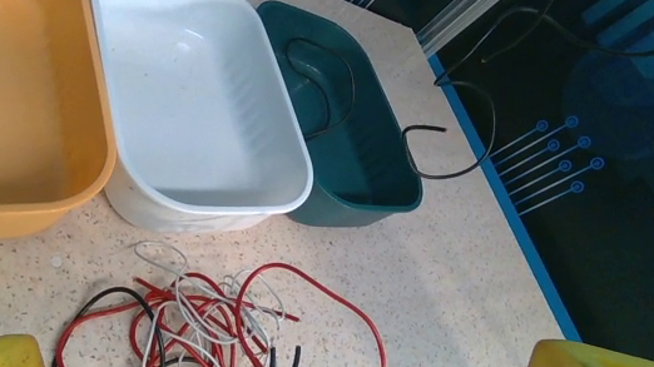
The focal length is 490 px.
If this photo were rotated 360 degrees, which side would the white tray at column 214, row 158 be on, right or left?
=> Left
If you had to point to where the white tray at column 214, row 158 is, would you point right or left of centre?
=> Left
